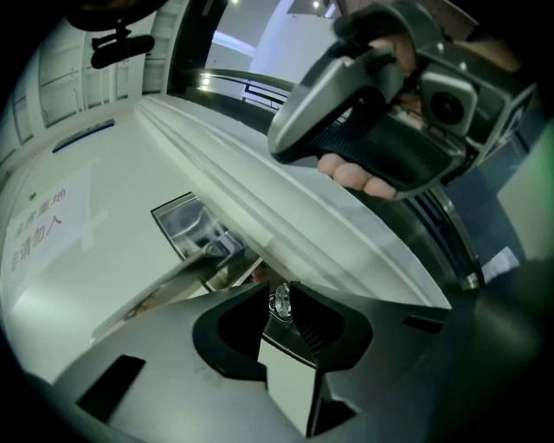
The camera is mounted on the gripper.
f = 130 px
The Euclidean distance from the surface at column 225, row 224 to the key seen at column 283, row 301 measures 4.6 in.
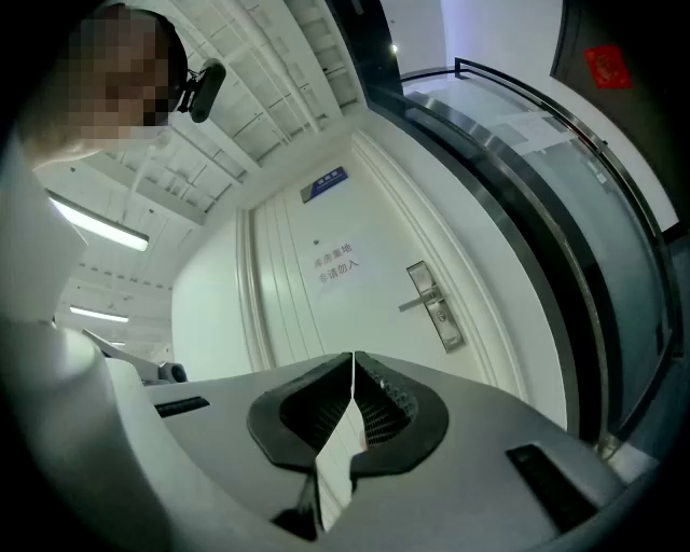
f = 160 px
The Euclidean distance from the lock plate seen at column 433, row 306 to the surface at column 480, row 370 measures 11.0 in.
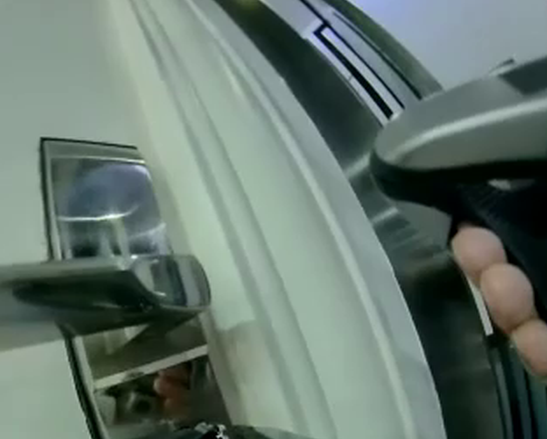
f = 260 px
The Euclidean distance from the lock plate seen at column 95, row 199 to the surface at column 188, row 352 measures 3.9 in.
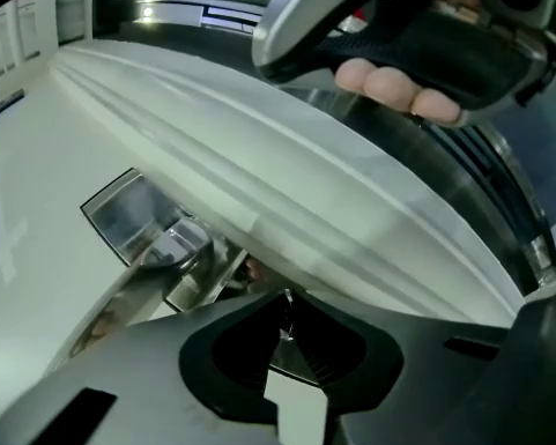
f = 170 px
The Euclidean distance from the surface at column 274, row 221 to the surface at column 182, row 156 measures 4.0 in.
